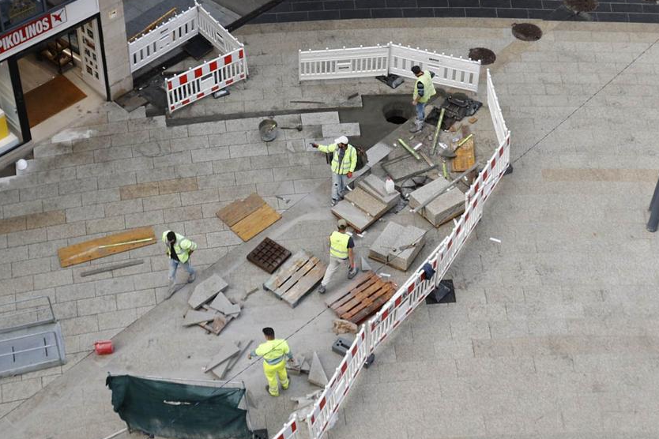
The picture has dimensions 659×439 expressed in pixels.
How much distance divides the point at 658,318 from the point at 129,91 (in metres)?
12.3

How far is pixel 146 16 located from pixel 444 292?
444 inches

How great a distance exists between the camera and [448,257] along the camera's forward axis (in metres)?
22.1

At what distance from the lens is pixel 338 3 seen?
94.4 feet

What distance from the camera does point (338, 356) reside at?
823 inches

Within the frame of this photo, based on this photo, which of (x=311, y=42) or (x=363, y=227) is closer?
(x=363, y=227)

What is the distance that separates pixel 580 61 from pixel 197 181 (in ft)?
32.1

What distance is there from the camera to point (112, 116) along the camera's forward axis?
83.0 ft

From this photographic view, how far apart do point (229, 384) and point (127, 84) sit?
8.34 m

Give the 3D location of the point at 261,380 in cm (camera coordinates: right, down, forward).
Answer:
(-122, 281, 2062)

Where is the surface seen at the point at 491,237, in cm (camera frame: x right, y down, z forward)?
(321, 33, 2302)

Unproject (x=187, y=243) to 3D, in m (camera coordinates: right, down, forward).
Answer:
(-2.62, 0.43, 21.20)

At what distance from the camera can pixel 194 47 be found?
26995mm

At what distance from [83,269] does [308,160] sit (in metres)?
5.39

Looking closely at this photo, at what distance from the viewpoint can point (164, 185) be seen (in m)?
23.9

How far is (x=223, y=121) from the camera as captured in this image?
82.9 feet

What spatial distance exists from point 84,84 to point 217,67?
3.11 m

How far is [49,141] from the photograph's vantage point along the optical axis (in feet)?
81.0

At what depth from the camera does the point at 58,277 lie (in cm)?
2215

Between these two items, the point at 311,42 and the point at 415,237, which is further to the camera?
the point at 311,42
